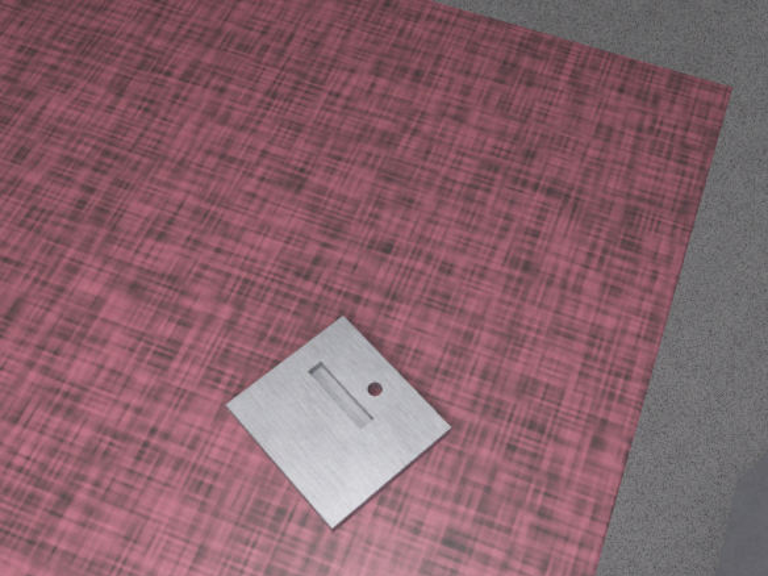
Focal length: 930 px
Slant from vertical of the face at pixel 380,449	90°
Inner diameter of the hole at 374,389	1.2 cm
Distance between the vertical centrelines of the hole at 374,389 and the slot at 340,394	2.7 cm
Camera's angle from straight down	30°
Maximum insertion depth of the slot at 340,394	1.0 cm
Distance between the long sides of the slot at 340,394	1.3 cm
